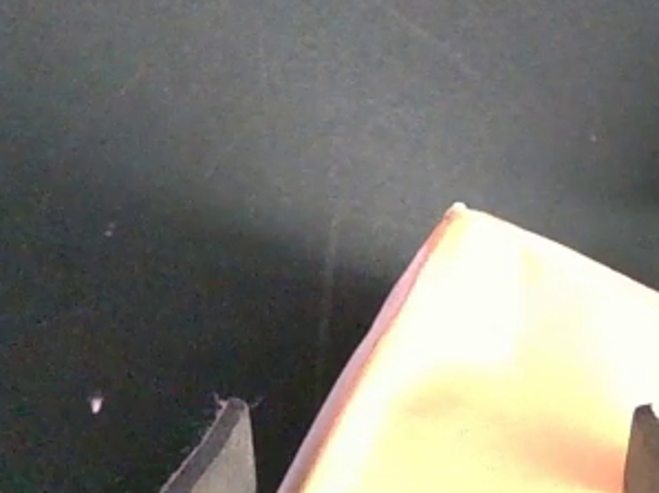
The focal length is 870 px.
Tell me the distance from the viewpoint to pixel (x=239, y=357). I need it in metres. 0.181 m
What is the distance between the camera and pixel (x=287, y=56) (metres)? 0.176 m
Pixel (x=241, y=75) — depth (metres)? 0.172 m
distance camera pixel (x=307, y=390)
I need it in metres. 0.189 m
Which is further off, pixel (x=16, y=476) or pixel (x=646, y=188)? Pixel (x=646, y=188)
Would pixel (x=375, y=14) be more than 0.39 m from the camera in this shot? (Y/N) N
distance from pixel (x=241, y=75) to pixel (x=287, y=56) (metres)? 0.011 m
